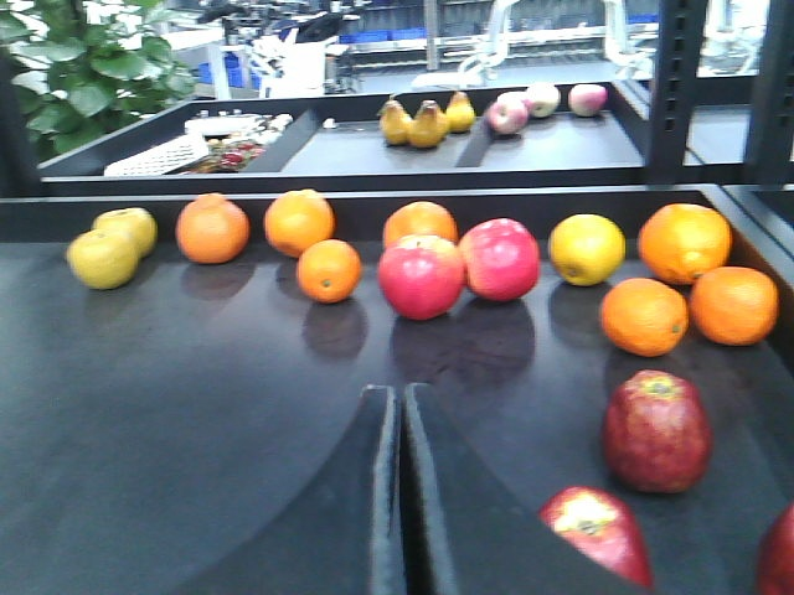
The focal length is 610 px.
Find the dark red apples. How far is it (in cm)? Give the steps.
Position in the image: (655, 430)
Endpoints: (657, 371), (657, 492)
Span in the image = 492 − 371 = 121 px
Real span ≈ 8.3 cm
Depth = focal length × real span ÷ span in the image = 610 × 8.3 ÷ 121 = 41.8 cm
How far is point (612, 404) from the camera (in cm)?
44.0
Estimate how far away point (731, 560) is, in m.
0.388
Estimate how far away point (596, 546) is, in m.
0.315
